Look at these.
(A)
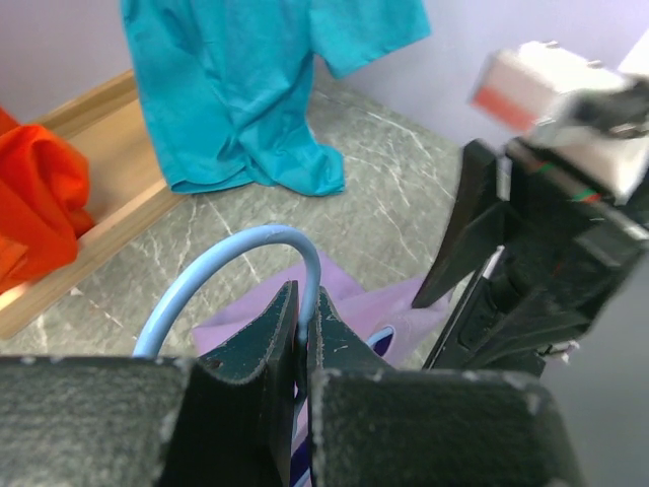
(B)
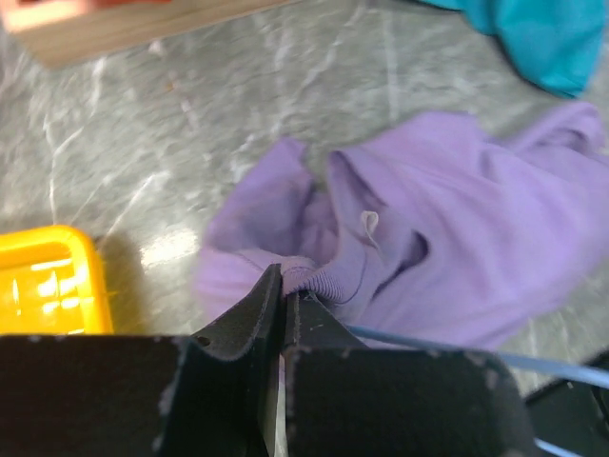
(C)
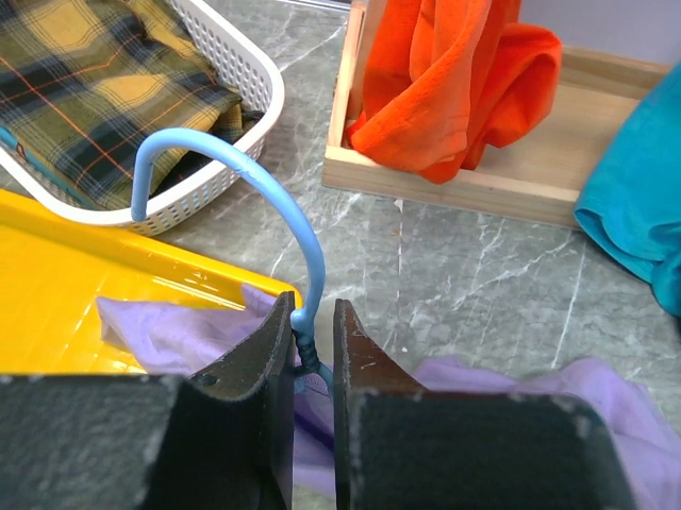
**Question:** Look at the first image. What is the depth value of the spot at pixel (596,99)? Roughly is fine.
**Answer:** Depth: 14 centimeters.

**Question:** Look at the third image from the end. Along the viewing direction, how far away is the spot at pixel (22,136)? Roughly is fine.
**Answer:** Somewhere near 41 centimeters.

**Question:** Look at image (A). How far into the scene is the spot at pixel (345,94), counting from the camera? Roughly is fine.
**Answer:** I'd estimate 78 centimeters.

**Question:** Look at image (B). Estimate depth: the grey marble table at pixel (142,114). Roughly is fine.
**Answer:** Depth: 31 centimeters.

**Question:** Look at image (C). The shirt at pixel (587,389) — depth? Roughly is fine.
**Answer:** 39 centimeters from the camera.

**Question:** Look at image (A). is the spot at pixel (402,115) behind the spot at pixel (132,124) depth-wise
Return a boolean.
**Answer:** true

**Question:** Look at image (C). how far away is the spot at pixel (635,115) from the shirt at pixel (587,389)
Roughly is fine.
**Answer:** The distance is about 30 centimeters.

